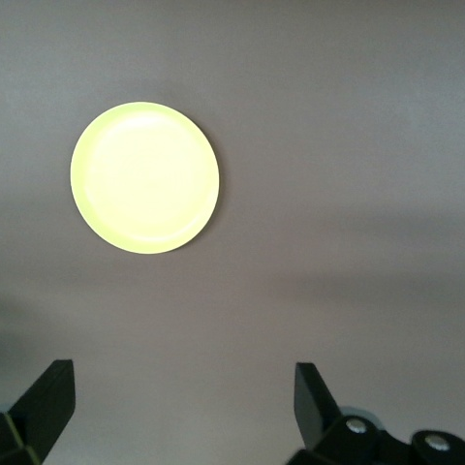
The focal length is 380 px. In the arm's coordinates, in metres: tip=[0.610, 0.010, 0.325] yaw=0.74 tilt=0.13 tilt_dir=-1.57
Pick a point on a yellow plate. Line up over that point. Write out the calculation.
Yellow plate: pixel (144, 179)
Spot straight below the gripper: (224, 227)
Gap right in the image ≈ -0.099 m
Gap up in the image ≈ 0.063 m
Image right, in the arm's axes = (cos(yaw), sin(yaw)) = (cos(0.74), sin(0.74)) = (0.738, 0.674)
Image up, in the arm's axes = (-sin(yaw), cos(yaw)) = (-0.674, 0.738)
Move = gap right × image right + gap up × image up = -0.099 × (0.738, 0.674) + 0.063 × (-0.674, 0.738) = (-0.116, -0.020) m
Goal = tip + move = (0.610, 0.010) + (-0.116, -0.020) = (0.494, -0.010) m
Distance to move = √((-0.116)² + (-0.020)²) = 0.118 m
Already lined up (within 0.02 m)? 0.118 ≥ 0.02, so no
